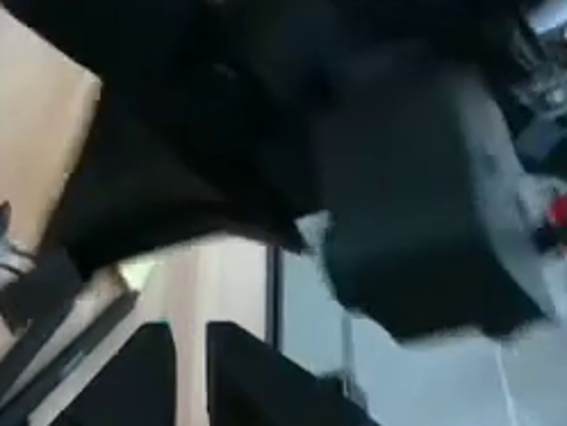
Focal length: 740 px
1. What depth would a depth sensor at the camera report for the spot at x=181, y=149 (m)? No need to be exact.
0.18
2. Which is farther from the spot the photo was taken from, the spot at x=445, y=149 or the spot at x=117, y=297?
spot at x=117, y=297
3. Give me the depth of the spot at x=51, y=333. Use m. No need to be exact.
0.30
4. What's the z-distance of the spot at x=19, y=74 from the camera (m)? No need to be exact.
0.36
5. Need depth of the spot at x=288, y=119 from the camera. Use m. No need to be exact.
0.18
6. Quick one: depth of the spot at x=347, y=174 (m)? No need to be exact.
0.16
